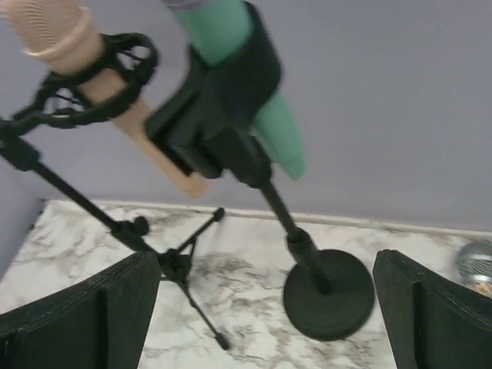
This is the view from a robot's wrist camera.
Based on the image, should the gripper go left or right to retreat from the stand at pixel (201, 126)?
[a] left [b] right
b

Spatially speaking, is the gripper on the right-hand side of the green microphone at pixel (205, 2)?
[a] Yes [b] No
a

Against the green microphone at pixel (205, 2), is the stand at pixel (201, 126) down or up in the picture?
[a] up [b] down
b

